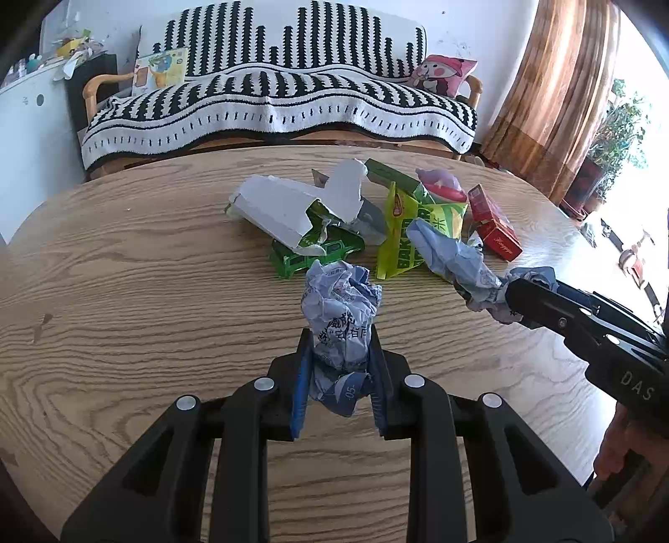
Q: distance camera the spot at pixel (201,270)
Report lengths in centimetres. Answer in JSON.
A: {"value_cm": 19.1}
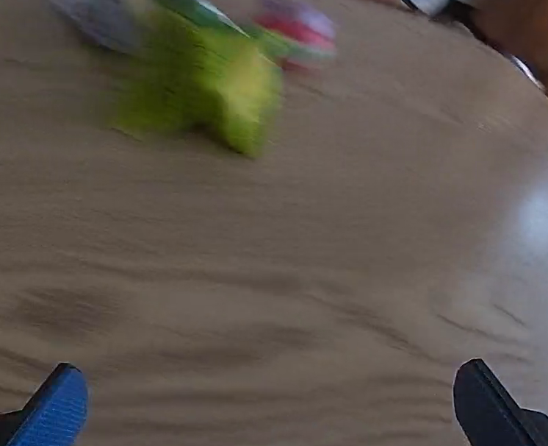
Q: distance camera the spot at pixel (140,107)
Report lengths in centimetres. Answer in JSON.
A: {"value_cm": 23.5}
